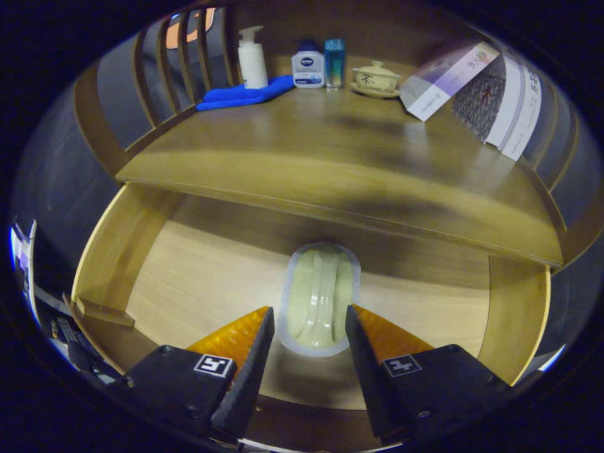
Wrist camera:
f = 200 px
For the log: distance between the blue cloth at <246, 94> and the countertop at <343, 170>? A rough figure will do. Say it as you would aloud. Twenty-four centimetres.
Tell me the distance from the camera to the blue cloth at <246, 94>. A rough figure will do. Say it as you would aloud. Twenty-four centimetres.
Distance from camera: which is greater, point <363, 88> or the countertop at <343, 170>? Point <363, 88>.
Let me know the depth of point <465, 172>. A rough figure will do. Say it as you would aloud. Fourteen centimetres.
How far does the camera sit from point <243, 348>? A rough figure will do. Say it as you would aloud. Eight centimetres.
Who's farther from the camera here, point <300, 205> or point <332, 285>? Point <332, 285>.
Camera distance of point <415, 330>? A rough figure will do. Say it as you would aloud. Sixteen centimetres.
